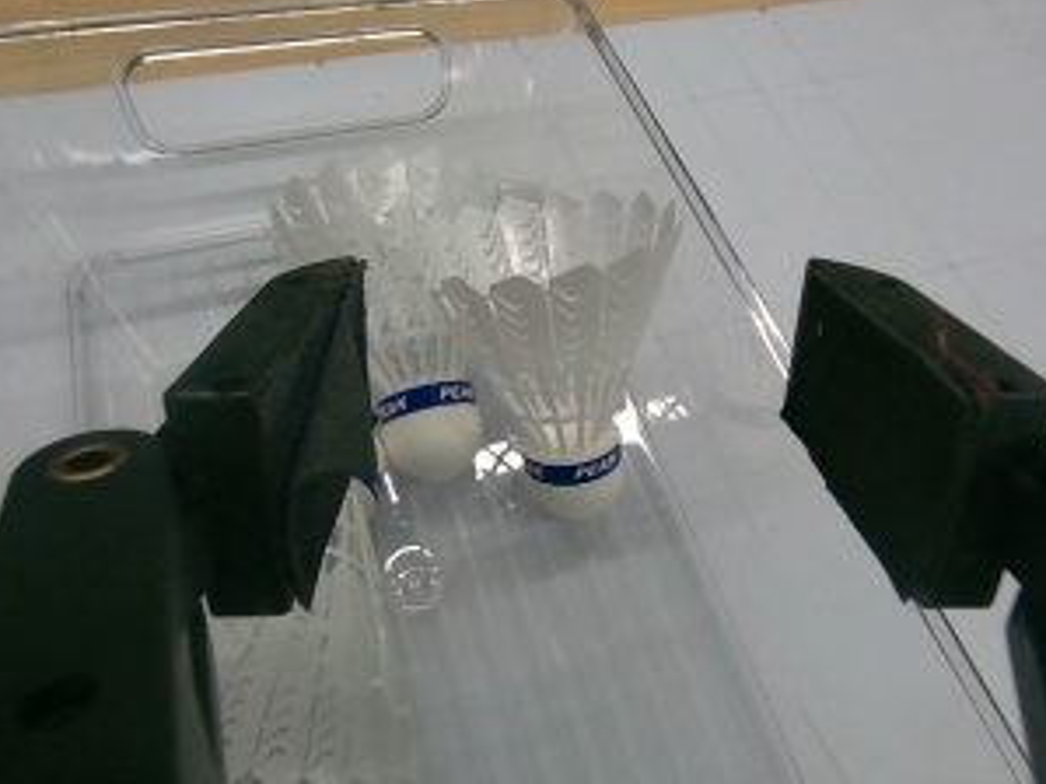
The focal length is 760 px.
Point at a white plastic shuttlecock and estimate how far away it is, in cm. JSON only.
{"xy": [344, 215], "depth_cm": 18.6}
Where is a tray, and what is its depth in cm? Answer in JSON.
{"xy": [673, 638], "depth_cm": 19.7}
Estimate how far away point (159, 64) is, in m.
0.281
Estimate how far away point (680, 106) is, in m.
0.305
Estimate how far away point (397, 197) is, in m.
0.185
